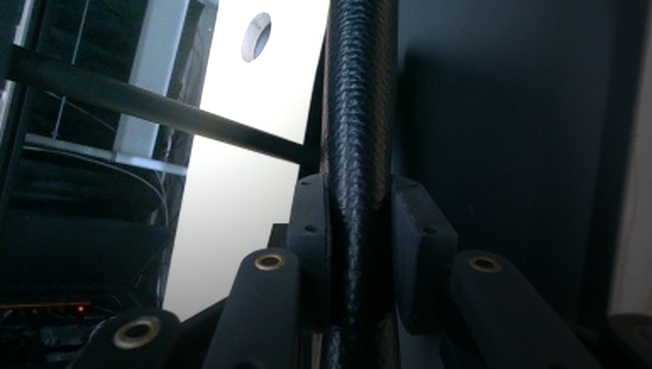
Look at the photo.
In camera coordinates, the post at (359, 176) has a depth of 0.10 m.
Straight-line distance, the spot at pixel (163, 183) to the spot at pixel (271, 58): 1.44 m.
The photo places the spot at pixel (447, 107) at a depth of 0.20 m.
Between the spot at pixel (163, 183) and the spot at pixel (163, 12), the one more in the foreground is the spot at pixel (163, 12).
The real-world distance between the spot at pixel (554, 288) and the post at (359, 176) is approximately 0.11 m.
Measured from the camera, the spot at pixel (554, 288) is 0.15 m away.
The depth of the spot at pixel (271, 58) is 0.32 m.
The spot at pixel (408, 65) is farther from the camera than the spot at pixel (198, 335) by 0.16 m.
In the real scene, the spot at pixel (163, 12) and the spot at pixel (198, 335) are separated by 1.60 m, point to point.
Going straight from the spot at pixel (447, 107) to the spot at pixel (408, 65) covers 0.04 m.
